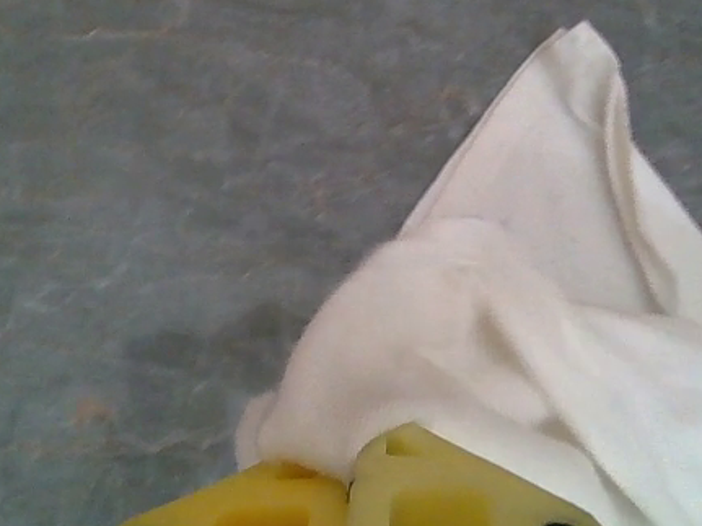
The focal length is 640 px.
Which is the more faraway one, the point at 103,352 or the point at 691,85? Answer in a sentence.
Seen from the camera, of the point at 103,352 and the point at 691,85 the further one is the point at 691,85.
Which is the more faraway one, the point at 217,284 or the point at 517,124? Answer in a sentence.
Seen from the camera, of the point at 217,284 and the point at 517,124 the further one is the point at 517,124.
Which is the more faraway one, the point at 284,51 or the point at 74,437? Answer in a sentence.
Seen from the camera, of the point at 284,51 and the point at 74,437 the further one is the point at 284,51.
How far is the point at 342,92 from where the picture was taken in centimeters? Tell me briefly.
The point at 342,92 sits 32.6 cm from the camera.
